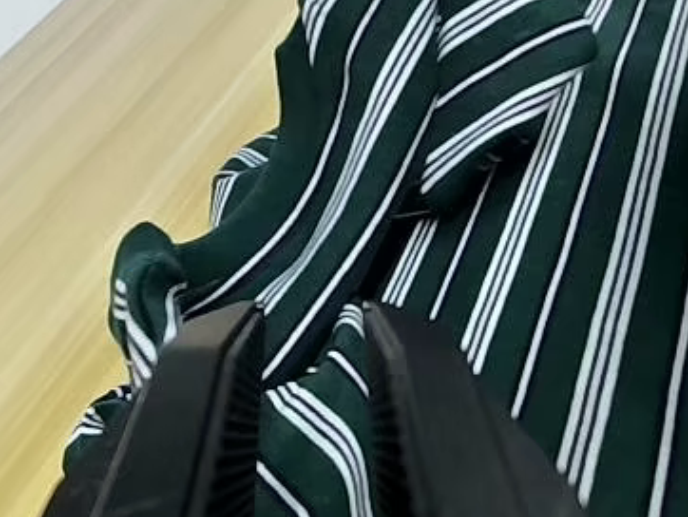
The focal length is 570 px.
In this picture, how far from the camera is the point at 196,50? 48.6 cm
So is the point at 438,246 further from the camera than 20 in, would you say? Nope
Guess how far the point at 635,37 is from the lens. 24.1 cm
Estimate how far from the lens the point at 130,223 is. 34.5 cm
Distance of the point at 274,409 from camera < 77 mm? Nope
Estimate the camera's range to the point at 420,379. 7.1 cm
